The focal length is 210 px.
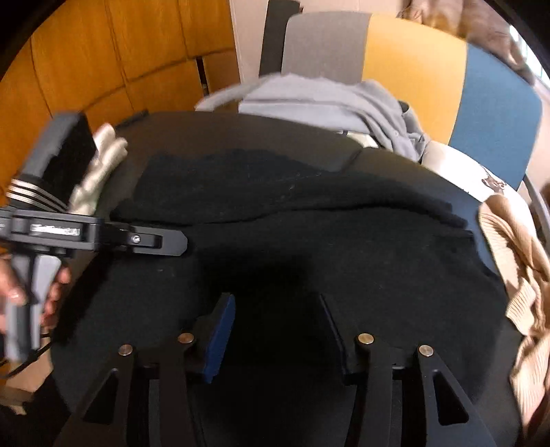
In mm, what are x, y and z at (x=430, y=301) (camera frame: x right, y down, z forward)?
(129, 49, 136)

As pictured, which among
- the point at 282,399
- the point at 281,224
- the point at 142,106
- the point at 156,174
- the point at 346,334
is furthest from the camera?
the point at 142,106

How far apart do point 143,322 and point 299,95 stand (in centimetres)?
70.1

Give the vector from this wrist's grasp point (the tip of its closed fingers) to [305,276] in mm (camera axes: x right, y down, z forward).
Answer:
(23, -10, 29)

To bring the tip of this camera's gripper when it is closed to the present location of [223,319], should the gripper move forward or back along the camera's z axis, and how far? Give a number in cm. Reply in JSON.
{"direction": "back", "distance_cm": 3.7}

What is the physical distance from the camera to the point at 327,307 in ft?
0.33

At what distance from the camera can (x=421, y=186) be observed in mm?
236

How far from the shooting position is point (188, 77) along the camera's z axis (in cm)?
82.5

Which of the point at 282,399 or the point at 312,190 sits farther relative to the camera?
the point at 312,190

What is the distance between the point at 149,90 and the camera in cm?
71.3

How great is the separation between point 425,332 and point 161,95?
1.26 m

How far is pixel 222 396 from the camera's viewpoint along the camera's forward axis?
0.11 meters

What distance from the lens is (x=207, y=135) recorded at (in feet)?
1.16

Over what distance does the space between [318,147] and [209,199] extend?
194mm

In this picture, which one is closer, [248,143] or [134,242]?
[134,242]

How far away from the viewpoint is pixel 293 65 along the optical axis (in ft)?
2.26

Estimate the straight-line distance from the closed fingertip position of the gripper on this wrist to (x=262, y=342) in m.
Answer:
0.03

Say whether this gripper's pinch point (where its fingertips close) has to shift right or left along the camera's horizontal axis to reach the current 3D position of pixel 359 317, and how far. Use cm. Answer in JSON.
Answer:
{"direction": "right", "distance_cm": 6.1}

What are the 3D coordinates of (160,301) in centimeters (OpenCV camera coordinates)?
(-9.6, 5.0, 15.5)

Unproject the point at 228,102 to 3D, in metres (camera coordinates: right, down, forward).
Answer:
(-0.165, -0.499, 0.630)

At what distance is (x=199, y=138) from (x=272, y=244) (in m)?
0.30

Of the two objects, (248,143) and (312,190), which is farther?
(248,143)

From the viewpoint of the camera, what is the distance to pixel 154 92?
2.433ft

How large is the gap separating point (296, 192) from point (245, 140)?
193mm

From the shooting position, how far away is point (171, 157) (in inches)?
9.45

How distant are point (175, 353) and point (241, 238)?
12.2 centimetres

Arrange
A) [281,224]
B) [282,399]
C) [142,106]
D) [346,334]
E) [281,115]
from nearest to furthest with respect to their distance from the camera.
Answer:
[346,334], [282,399], [281,224], [281,115], [142,106]
